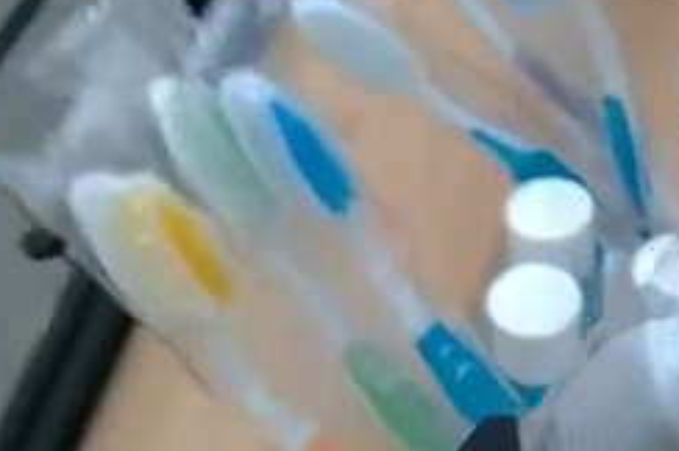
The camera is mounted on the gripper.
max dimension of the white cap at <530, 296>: 2.9 cm
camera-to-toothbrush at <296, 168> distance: 15.3 cm
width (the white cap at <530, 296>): 2.1 cm
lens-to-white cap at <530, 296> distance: 21.2 cm
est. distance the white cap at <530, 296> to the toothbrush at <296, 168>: 7.7 cm
